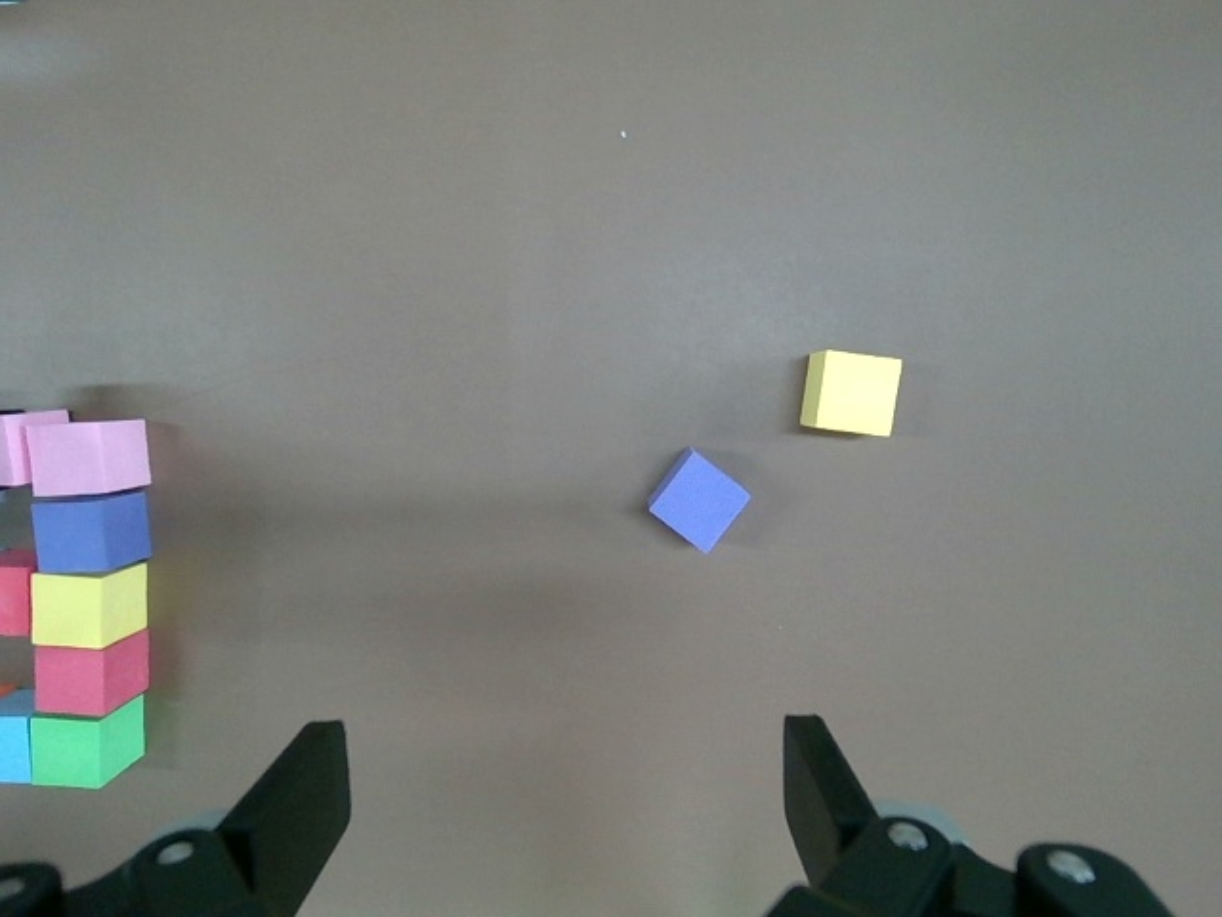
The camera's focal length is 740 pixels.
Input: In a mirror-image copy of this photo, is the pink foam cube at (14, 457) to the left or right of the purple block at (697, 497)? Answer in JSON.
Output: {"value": "right"}
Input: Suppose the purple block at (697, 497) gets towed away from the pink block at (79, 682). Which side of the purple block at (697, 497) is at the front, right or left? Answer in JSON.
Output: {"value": "right"}
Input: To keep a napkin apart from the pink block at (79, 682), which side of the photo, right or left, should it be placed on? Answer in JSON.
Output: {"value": "right"}
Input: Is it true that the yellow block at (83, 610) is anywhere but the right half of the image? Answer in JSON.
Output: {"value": "yes"}
